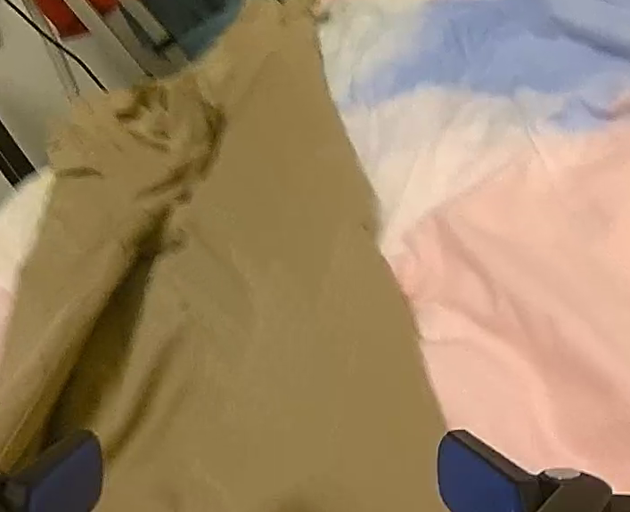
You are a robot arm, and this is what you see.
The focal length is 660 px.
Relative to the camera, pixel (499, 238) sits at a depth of 28.2 cm.
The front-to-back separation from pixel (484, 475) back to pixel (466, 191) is 20.6 cm.
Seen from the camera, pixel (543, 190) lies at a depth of 28.9 cm.
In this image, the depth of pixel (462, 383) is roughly 24.6 cm.
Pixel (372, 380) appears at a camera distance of 26.0 cm.
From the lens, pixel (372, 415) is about 24.9 cm away.
